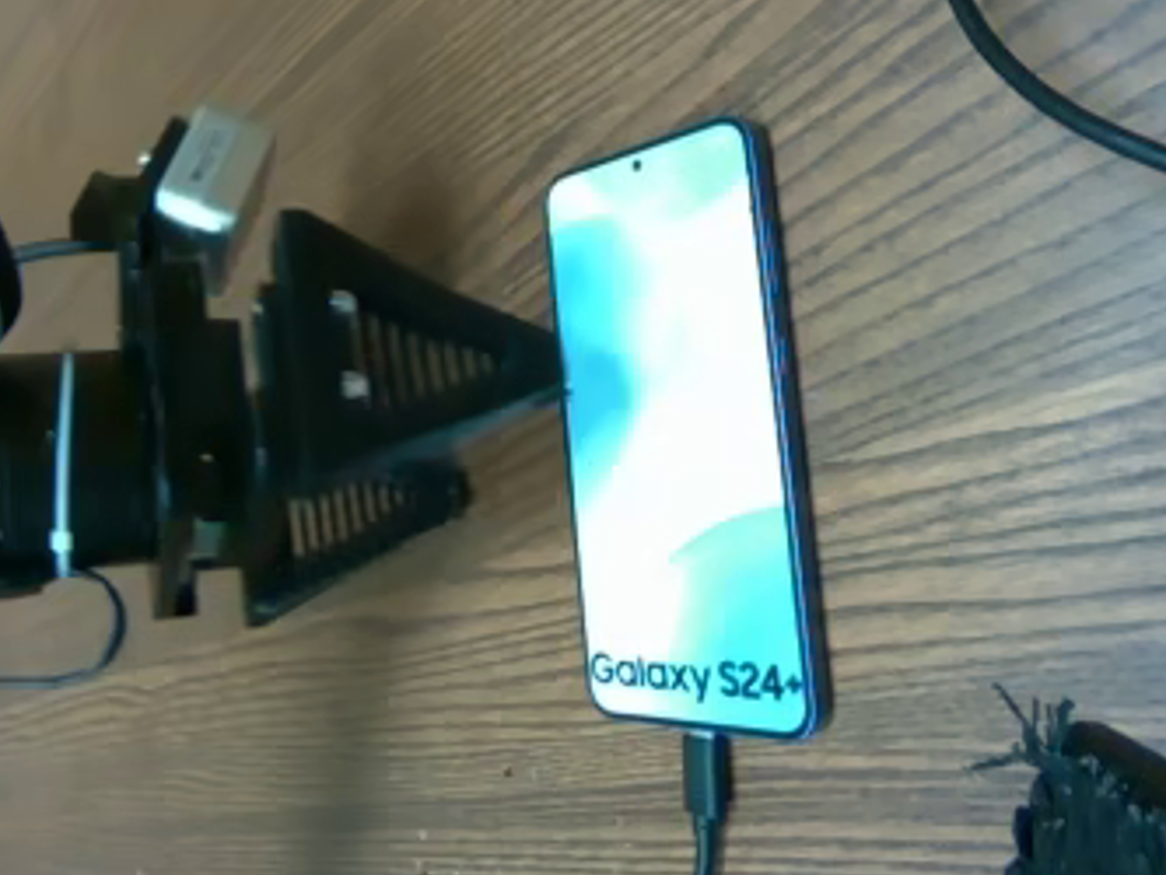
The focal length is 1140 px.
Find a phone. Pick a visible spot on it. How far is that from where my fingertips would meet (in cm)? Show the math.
Where the fingertips would meet: pixel (488, 780), depth ~ 9.5 cm
Phone: pixel (691, 488), depth ~ 30.2 cm
Forward = object depth - fingertip depth = 30.2 - 9.5 = 20.7 cm
Right of the fingertips ~ 5.4 cm
Down from the fingertips ~ -0.2 cm
Total distance = sqrt(forward**2 + right**2 + down**2) = sqrt(20.7**2 + 5.4**2 + (-0.2)**2) = 21.4 cm
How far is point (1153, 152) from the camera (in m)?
0.225
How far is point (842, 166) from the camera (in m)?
0.280
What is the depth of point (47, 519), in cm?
27.0
